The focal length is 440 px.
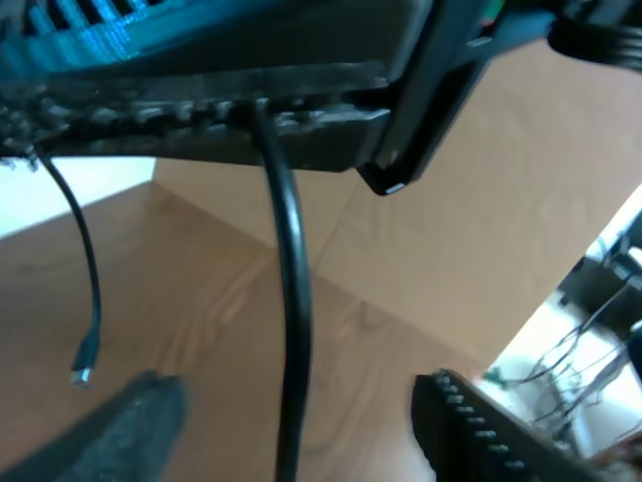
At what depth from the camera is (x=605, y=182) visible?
2.348 ft

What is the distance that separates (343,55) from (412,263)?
2.654ft

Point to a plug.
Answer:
(82,364)

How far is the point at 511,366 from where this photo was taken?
277.8cm

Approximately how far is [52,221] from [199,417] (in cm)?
43.0

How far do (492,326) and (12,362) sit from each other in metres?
0.792

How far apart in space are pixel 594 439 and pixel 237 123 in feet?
9.321

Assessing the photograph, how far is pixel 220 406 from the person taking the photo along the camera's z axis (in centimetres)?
55.0

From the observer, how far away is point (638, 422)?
8.191 ft

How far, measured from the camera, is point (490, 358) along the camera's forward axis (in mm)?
895

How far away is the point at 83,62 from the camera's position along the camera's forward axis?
0.212 ft

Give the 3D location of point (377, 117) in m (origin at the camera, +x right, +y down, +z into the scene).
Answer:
(0.011, -0.024, 0.087)

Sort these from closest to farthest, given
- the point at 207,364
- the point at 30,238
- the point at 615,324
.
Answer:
the point at 207,364
the point at 30,238
the point at 615,324

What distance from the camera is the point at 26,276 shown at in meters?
0.584

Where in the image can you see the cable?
(289, 268)

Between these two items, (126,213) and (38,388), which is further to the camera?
(126,213)

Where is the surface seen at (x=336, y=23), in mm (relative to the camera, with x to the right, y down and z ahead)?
(2, -33, 65)

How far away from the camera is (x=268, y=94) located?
0.235 feet

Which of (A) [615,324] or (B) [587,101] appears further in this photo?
(A) [615,324]
